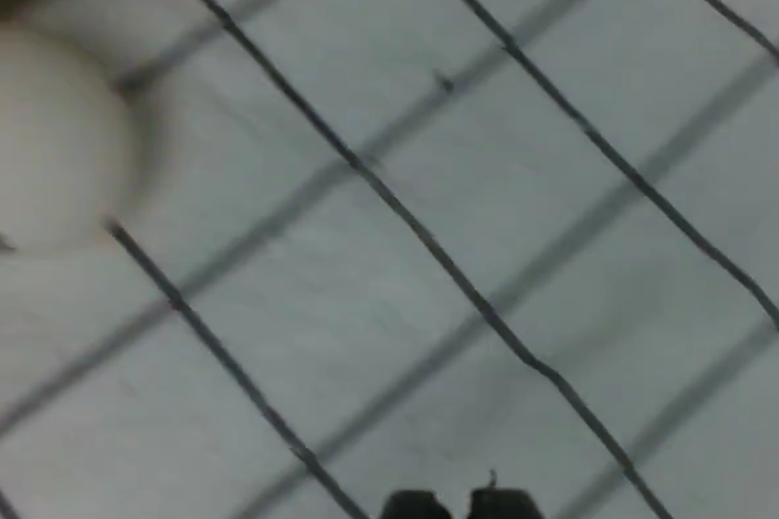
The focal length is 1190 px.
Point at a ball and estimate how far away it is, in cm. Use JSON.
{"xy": [21, 140], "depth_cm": 21.7}
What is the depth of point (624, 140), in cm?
28.8
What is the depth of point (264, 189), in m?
0.260
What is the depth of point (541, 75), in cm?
28.6
